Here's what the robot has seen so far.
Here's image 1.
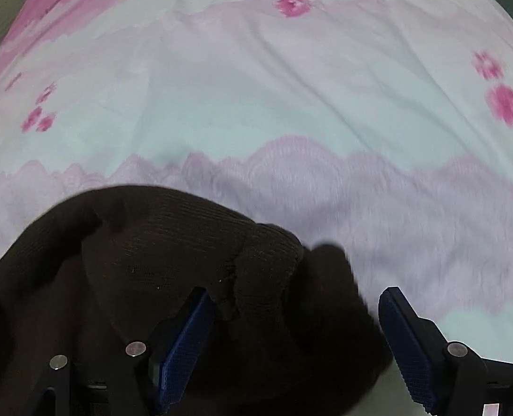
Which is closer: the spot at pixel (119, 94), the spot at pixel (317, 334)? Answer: The spot at pixel (317, 334)
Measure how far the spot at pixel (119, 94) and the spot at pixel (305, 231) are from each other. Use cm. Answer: 25.8 cm
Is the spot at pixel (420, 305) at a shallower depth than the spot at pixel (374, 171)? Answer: Yes
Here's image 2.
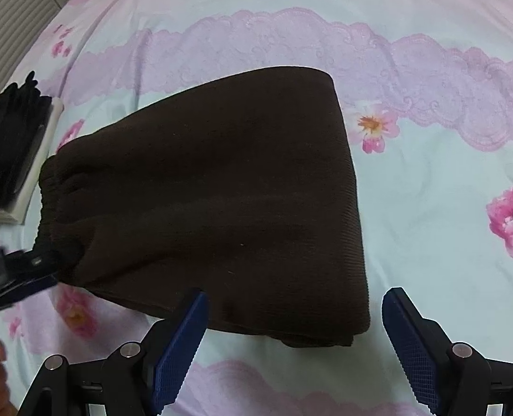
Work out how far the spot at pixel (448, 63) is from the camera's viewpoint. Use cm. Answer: 24.5 cm
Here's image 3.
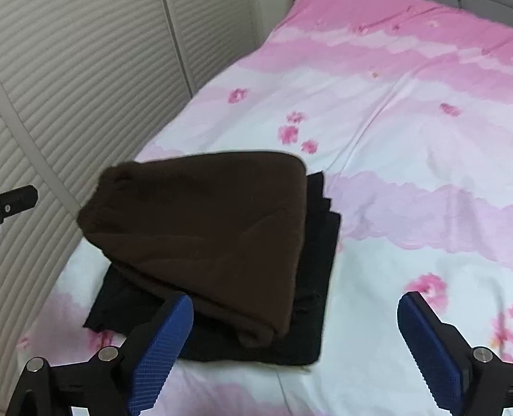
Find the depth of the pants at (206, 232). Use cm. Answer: 28.8 cm
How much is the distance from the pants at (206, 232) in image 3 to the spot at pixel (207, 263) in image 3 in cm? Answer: 3.9 cm
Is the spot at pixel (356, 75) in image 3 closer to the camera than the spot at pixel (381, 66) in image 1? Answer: No
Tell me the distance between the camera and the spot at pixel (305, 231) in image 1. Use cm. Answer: 19.7 cm
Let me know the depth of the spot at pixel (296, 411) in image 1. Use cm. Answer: 13.5 cm
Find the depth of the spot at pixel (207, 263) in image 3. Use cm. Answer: 25.8 cm
